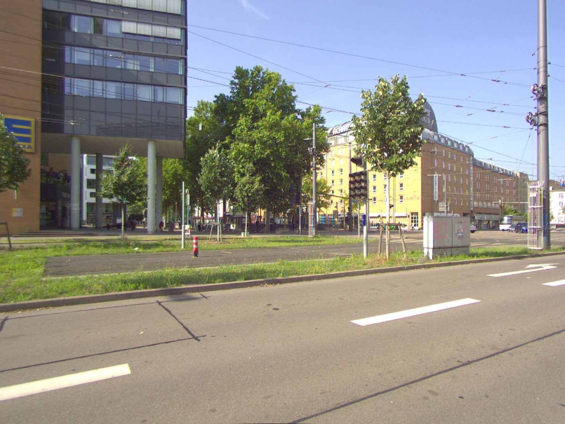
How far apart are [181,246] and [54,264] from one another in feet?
23.4

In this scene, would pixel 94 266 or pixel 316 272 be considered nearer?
pixel 316 272

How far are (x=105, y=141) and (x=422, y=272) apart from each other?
39.5 meters

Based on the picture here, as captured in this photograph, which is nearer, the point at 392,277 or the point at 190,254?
the point at 392,277

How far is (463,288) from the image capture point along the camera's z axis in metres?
7.19

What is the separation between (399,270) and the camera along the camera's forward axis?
9.37 meters

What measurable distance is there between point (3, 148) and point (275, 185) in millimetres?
28894

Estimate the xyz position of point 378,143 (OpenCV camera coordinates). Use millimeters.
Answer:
(3140, -2151, 11442)

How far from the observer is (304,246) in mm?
19659

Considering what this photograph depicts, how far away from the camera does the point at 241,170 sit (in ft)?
130

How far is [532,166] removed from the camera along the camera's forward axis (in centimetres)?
1640

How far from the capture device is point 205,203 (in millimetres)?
65466

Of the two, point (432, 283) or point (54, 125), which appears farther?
point (54, 125)

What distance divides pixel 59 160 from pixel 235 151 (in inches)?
1623

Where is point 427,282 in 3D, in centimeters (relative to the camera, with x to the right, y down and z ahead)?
(320, 150, 771)

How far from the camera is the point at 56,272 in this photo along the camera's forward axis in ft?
32.2

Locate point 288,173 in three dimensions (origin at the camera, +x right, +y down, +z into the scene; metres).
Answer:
(0.82, -5.07, 47.87)

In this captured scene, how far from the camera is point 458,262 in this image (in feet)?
36.5

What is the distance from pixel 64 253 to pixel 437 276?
14596 millimetres

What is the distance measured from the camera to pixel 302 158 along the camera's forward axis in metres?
47.3

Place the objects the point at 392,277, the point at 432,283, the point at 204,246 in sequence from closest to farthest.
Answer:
the point at 432,283 < the point at 392,277 < the point at 204,246

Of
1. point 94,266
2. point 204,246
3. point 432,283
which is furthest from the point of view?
point 204,246

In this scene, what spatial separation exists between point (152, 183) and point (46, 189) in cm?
1085
